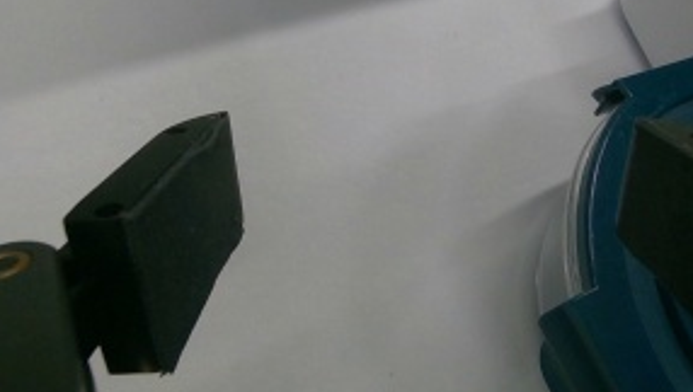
- range to pixel (x=359, y=143): 8 inches
- pixel (x=464, y=325) ↔ pixel (x=185, y=158) distance: 5 inches
- pixel (x=679, y=170) observed depth: 3 inches
- pixel (x=185, y=158) camera range: 3 inches
- further back: pixel (x=597, y=47) or pixel (x=514, y=218): Pixel (x=597, y=47)
- straight-line distance pixel (x=359, y=143) to pixel (x=679, y=170): 6 inches
- range to pixel (x=417, y=37): 9 inches
